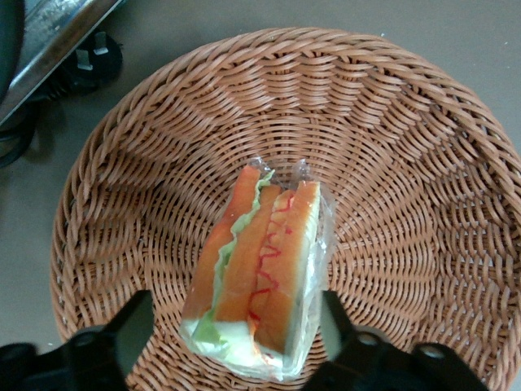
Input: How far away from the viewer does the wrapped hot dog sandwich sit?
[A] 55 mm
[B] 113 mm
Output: [B]
